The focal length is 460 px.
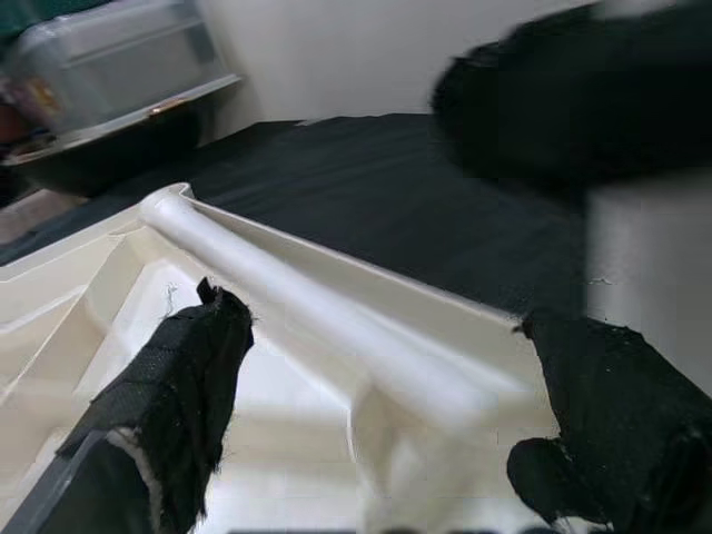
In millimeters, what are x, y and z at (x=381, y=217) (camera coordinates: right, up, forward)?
(14, 38, 343)

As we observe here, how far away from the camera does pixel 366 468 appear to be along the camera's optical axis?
15.2 centimetres

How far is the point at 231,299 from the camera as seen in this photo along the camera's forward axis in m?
0.10

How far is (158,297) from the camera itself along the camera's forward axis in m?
0.30

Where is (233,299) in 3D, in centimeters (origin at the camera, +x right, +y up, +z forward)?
(-2.7, -0.7, 9.6)

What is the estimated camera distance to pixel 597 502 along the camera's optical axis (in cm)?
7.6

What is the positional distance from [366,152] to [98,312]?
0.30 metres

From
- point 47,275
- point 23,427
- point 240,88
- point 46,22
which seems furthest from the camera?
point 240,88

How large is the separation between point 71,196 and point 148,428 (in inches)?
32.53

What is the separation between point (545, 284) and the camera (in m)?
0.22

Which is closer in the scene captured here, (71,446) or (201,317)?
(71,446)

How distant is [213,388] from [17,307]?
1.135ft

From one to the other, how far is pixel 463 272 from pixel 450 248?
2.9 cm

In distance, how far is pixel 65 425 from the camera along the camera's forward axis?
21.6 cm

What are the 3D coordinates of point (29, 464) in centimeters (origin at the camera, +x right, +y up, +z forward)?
(-14.4, -8.5, 19.7)

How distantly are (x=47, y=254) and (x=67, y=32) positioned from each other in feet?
1.22

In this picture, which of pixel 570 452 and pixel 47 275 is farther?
pixel 47 275

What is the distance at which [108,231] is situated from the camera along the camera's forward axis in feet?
1.25

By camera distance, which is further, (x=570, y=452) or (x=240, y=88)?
(x=240, y=88)

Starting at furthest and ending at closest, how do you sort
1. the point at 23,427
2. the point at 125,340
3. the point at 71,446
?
the point at 125,340
the point at 23,427
the point at 71,446

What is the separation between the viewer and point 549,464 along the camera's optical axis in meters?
0.09

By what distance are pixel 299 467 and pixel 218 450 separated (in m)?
0.09

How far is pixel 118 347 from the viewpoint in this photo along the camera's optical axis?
0.26m
